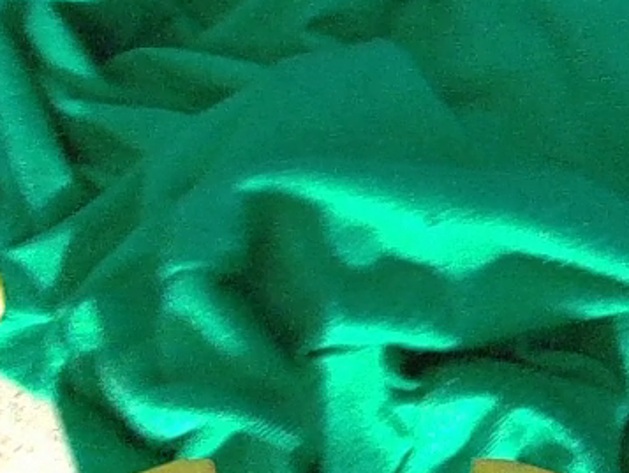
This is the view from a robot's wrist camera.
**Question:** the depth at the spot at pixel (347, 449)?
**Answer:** 13.7cm.

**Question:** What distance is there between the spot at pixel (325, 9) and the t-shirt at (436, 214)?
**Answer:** 7.8cm.

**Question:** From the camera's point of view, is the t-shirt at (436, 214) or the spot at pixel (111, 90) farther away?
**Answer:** The spot at pixel (111, 90).

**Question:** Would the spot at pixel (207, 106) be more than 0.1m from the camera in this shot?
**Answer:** Yes.

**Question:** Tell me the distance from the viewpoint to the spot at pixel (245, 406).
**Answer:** 13.5cm.

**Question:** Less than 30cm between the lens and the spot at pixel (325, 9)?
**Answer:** Yes.

